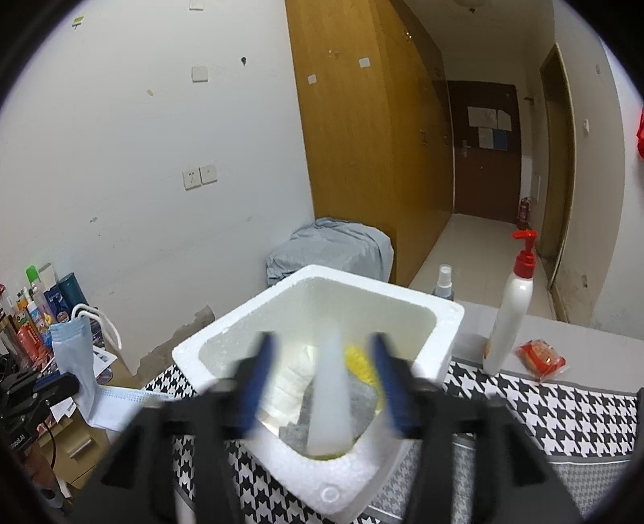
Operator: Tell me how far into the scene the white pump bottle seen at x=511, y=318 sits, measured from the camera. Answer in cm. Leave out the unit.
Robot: 22.5
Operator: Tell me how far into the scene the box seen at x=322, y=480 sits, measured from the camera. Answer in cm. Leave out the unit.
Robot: 8.2
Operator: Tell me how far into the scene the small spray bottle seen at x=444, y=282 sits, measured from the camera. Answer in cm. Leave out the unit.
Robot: 30.3
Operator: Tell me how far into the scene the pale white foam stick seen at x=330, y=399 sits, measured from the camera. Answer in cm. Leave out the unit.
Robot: 21.7
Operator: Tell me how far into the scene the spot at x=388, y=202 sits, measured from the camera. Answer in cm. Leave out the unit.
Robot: 132.7
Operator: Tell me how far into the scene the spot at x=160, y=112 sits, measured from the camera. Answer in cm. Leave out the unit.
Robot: 70.9
